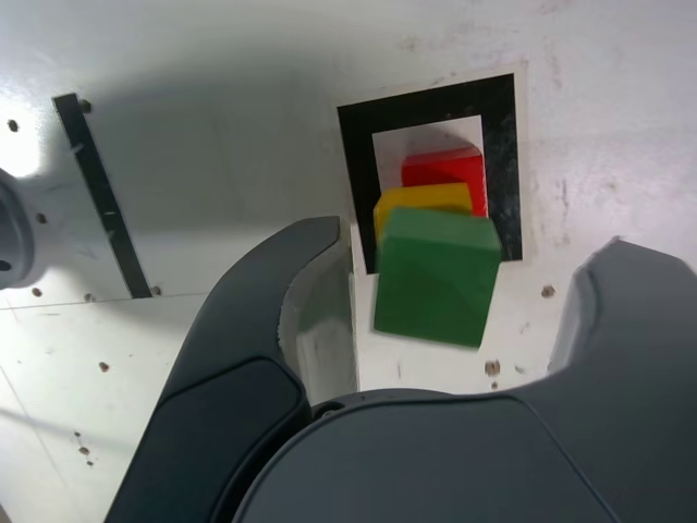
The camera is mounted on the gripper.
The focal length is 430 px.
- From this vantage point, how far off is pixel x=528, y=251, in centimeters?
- 25.6 cm
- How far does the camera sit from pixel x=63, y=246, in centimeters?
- 32.8 cm
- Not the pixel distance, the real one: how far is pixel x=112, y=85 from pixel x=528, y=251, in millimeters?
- 282 mm
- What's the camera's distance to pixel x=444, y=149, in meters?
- 0.244 m
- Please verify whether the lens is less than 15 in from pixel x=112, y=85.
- yes
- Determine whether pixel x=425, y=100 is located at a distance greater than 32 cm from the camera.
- no
